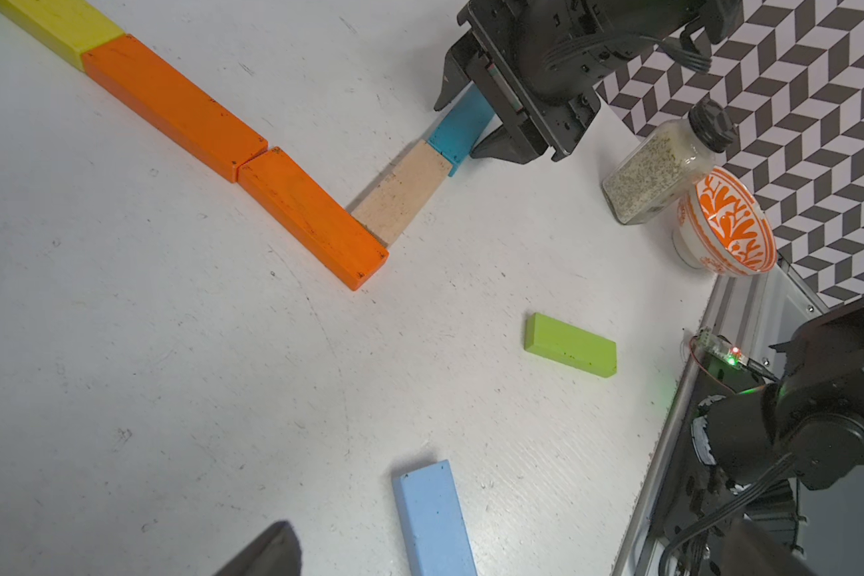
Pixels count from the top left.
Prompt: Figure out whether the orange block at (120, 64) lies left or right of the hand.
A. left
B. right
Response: A.

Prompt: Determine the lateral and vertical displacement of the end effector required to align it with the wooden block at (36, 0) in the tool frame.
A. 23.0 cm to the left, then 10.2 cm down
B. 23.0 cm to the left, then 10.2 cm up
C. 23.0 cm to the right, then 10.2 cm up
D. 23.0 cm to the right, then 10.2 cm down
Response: B.

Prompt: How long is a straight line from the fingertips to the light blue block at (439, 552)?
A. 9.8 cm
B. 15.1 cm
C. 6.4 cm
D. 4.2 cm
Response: B.

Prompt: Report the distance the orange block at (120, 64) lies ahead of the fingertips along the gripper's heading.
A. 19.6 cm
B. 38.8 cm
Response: A.

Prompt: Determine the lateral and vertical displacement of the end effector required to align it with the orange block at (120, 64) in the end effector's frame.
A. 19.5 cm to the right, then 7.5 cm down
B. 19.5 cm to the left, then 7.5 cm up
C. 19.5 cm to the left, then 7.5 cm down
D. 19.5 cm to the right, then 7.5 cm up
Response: B.

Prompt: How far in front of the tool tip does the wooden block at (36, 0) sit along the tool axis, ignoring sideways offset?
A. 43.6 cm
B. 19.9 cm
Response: B.

